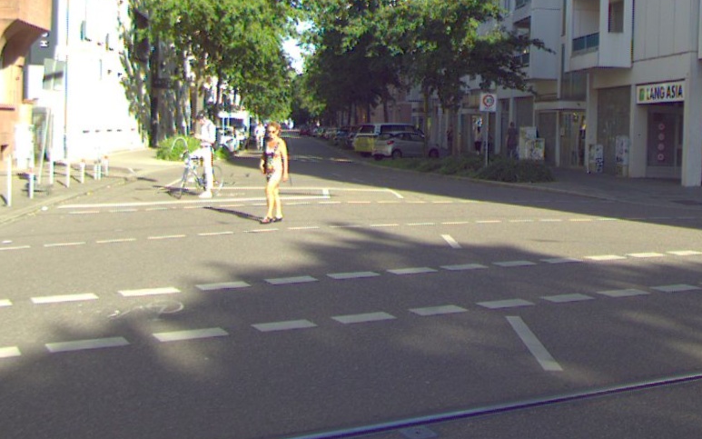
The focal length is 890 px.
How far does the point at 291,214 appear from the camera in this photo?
14.3 metres

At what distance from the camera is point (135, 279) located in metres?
8.42

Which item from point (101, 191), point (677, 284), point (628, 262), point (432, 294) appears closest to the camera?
point (432, 294)

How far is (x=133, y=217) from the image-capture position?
14.0 meters

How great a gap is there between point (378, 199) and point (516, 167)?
464 inches

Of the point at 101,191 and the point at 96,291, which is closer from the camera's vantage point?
the point at 96,291

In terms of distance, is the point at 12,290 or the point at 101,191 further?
the point at 101,191

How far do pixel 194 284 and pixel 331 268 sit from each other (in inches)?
57.8

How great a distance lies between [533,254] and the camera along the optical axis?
33.5 ft

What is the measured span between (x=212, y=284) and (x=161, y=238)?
3.46m

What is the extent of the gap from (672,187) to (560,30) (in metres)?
12.2

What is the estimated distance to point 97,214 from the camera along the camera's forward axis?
14.5 meters

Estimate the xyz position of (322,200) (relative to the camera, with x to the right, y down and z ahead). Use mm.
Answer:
(-517, -355, 17056)

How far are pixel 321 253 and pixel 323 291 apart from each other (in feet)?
6.55

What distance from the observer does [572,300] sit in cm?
766

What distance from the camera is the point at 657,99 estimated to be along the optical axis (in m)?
30.7

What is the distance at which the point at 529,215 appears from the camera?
1476cm

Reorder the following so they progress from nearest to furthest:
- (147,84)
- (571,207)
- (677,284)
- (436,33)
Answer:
(677,284), (571,207), (436,33), (147,84)

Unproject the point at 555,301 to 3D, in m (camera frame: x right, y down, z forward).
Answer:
(1.75, 0.67, 7.63)

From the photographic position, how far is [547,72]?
132ft

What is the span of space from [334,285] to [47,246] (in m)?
4.32

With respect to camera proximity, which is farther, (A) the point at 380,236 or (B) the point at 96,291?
(A) the point at 380,236

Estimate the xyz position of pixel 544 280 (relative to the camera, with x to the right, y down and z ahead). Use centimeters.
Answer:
(188, 56, 866)
